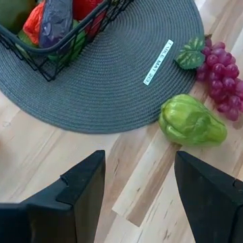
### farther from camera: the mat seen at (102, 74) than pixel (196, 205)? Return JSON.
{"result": true}

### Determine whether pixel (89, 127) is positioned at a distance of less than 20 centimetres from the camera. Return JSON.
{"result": false}

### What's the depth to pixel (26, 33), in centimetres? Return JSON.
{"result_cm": 27.7}

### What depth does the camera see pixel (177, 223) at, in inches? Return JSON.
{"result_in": 11.7}

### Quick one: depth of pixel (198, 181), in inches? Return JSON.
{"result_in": 3.2}

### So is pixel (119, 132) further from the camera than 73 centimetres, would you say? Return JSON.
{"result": false}

